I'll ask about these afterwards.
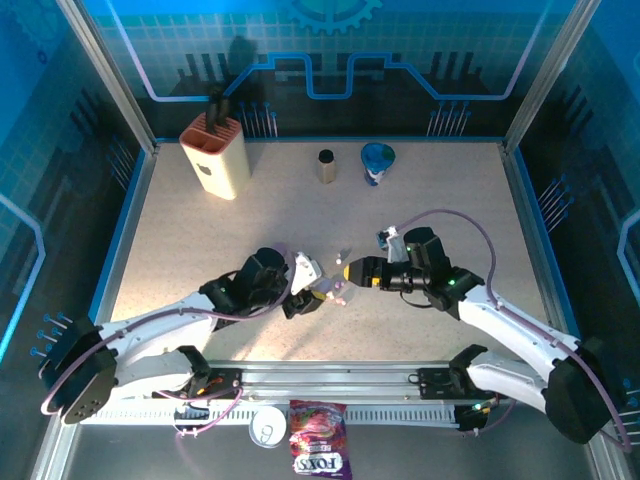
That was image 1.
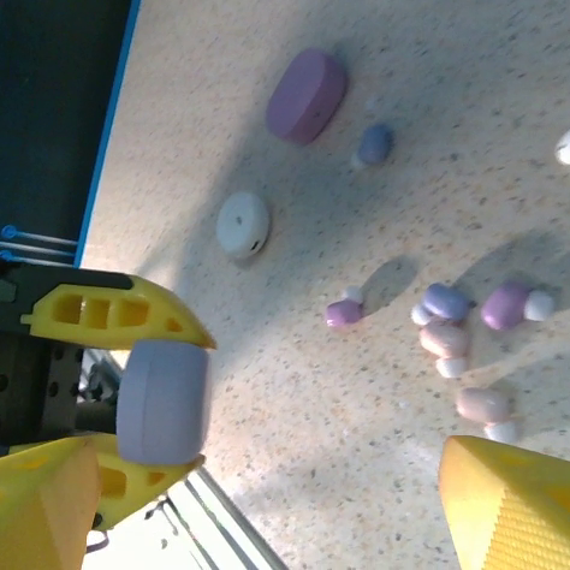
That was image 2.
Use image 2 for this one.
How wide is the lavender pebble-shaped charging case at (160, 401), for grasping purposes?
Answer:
Somewhere near 2.8 cm.
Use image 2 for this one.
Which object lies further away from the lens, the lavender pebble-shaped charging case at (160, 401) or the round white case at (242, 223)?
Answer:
It's the round white case.
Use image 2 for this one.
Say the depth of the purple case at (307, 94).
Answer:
Depth: 29.0 cm.
